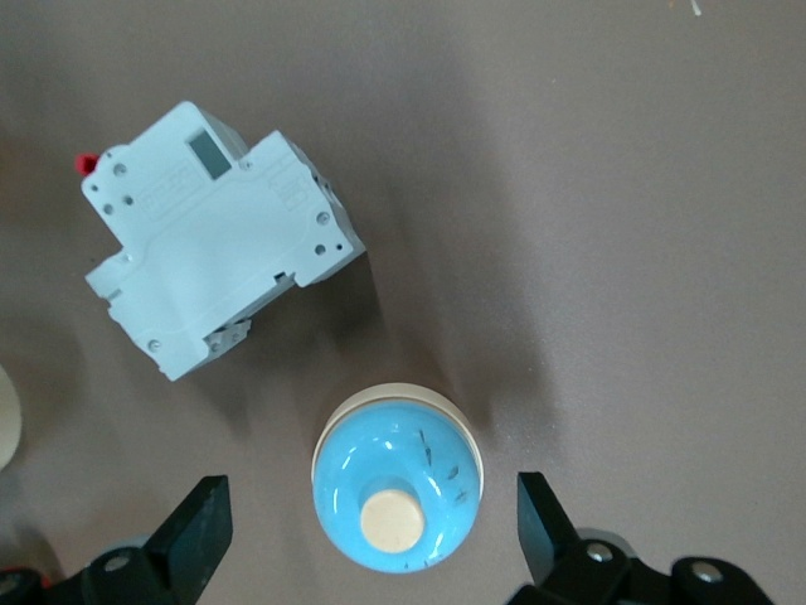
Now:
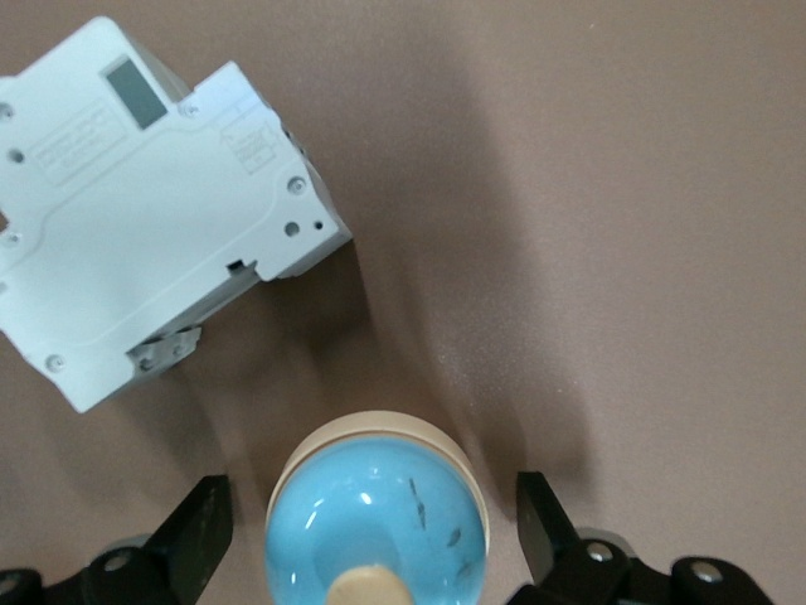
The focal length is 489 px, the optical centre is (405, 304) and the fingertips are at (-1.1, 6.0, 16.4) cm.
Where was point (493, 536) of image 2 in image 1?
[487, 481]
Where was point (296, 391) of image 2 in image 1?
[324, 367]
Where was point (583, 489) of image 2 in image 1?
[553, 443]
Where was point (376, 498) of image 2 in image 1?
[396, 445]
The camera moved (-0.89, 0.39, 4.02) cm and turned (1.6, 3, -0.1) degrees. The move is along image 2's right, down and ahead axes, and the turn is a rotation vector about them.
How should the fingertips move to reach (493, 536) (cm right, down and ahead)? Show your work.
Match in image 1: (487, 481)
Lens distortion: small
Without the rotation = (487, 481) rotated by (-1.6, -3, 0.1) degrees = (461, 495)
Parallax in y = 495 - 536 = -41 px
Pixels from centre = 495 - 304 = 191 px
Depth = (focal length × move down - pixels from centre × move ahead) / parallax = (489 × 0.39 - 191 × 4.02) / (-41) = (190.71 - 767.82) / (-41) = -577.11 / (-41) = 14.1 cm
Right of the camera = (x - centre x) × depth / focal length = (493 - 405) × 14.1 / 489 = 2.5 cm
Down from the camera = (y - centre y) × depth / focal length = (536 - 304) × 14.1 / 489 = 6.7 cm
Offset = (right, down, depth) - fingertips = (2.5, 6.7, 14.1) - (-1.1, 6.0, 16.4) = (3.6, 0.7, -2.3) cm
Would the fingertips close on that exact spot? maybe
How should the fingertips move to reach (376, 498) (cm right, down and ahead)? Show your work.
Match in image 1: (396, 445)
Lens distortion: small
Without the rotation = (396, 445) rotated by (-1.6, -3, 0.1) degrees = (370, 460)
Parallax in y = 460 - 498 = -38 px
Pixels from centre = 460 - 304 = 156 px
Depth = (focal length × move down - pixels from centre × move ahead) / parallax = (489 × 0.39 - 156 × 4.02) / (-38) = (190.71 - 627.12) / (-38) = -436.41 / (-38) = 11.5 cm
Right of the camera = (x - centre x) × depth / focal length = (376 - 405) × 11.5 / 489 = -0.7 cm
Down from the camera = (y - centre y) × depth / focal length = (498 - 304) × 11.5 / 489 = 4.6 cm
Offset = (right, down, depth) - fingertips = (-0.7, 4.6, 11.5) - (-1.1, 6.0, 16.4) = (0.4, -1.4, -4.9) cm
Would the fingertips close on that exact spot? no
